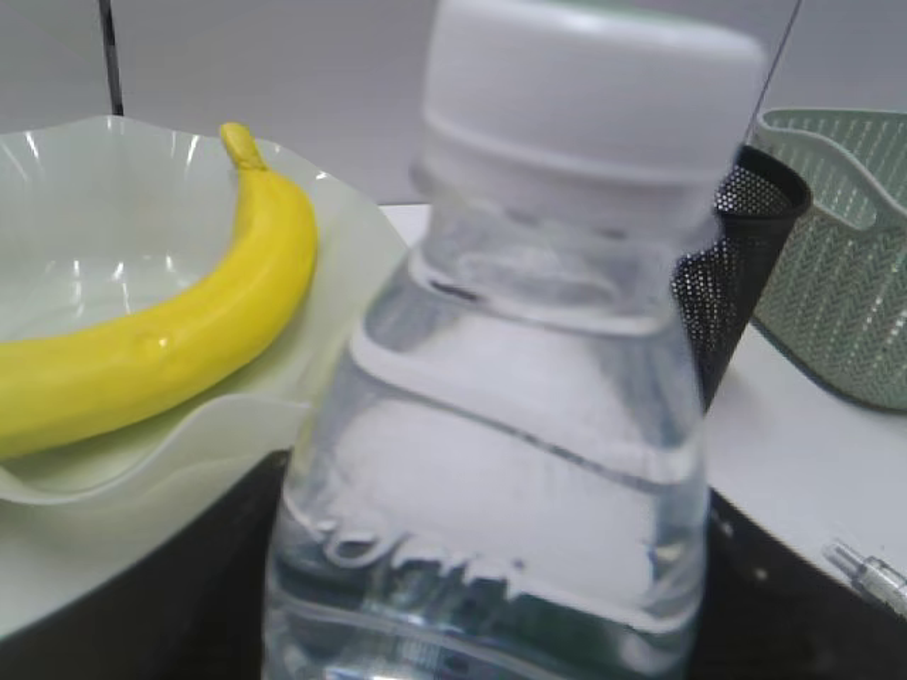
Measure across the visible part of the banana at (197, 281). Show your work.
True span ≈ 14.3 cm
Edge pixels: (22, 453), (297, 185)
Apparent span = √((297 - 22)² + (453 - 185)²) = 384 px
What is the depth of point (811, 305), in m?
0.316
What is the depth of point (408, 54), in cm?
36.9
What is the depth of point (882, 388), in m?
0.301
